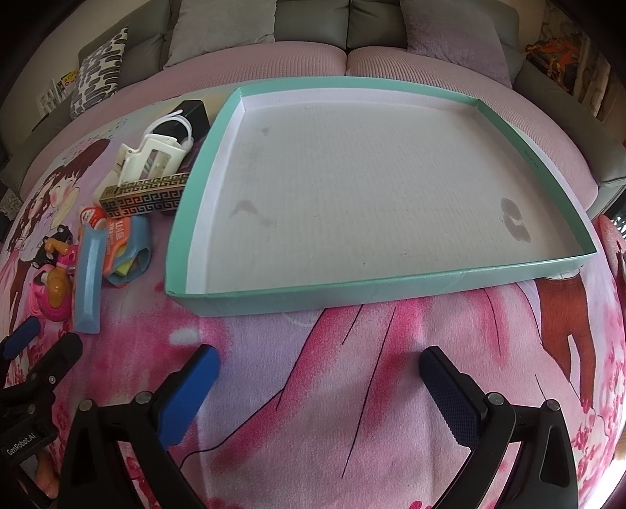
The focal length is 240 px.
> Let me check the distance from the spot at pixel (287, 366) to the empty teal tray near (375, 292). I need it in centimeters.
About 5.1 centimeters apart.
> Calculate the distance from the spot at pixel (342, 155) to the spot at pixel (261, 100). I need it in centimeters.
~12.9 centimeters
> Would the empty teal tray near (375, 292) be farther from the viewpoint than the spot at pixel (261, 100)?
No
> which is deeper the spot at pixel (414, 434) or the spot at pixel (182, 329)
the spot at pixel (182, 329)
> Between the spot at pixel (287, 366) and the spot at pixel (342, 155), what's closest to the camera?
The spot at pixel (287, 366), I think.
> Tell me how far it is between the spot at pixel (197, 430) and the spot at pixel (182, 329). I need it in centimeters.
Roughly 5.3 centimeters.
